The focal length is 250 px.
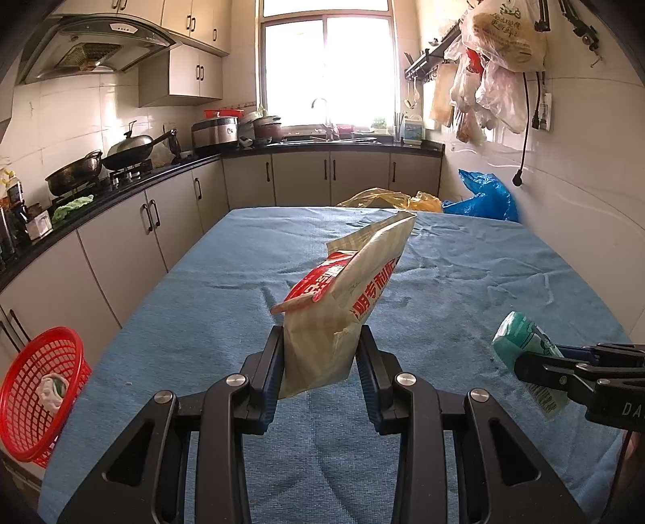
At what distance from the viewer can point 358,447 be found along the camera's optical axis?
0.126 meters

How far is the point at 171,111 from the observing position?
142.6cm

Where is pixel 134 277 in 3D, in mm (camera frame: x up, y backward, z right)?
(-39, -817, -776)

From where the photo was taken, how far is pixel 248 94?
1.665 m

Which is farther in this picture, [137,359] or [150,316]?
[150,316]

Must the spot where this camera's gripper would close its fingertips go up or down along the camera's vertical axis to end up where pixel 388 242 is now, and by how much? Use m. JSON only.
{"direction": "up", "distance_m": 0.048}

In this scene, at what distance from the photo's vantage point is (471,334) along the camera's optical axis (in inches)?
7.98

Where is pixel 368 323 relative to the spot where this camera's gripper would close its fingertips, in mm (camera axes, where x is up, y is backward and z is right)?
(-18, -95, 45)

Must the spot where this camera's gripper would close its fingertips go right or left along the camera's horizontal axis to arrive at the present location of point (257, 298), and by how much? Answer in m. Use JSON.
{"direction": "left", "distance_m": 0.068}

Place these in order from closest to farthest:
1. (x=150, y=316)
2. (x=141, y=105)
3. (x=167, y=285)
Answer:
(x=150, y=316)
(x=167, y=285)
(x=141, y=105)

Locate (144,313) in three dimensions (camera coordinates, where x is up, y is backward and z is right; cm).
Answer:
(-5.2, -22.6, -20.1)

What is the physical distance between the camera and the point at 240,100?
1.689 metres

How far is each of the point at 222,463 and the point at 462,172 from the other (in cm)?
112.9

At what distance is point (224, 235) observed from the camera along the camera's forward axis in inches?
15.73

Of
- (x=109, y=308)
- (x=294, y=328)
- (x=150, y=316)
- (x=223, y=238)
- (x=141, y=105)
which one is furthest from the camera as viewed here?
(x=141, y=105)

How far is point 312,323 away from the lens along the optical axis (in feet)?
0.319

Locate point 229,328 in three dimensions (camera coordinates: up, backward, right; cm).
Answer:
(-5.8, -21.8, -8.7)

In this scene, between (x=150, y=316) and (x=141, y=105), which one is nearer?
(x=150, y=316)

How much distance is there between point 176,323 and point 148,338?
0.035 m

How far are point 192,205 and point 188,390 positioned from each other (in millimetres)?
1304

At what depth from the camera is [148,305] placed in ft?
0.786

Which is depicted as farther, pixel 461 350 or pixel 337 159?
pixel 337 159

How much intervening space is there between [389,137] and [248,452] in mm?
2035

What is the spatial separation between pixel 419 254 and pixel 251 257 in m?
0.238

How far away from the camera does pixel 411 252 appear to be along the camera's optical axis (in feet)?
1.133

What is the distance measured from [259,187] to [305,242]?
1345mm

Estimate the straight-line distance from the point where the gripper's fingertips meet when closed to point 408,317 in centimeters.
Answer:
13.3
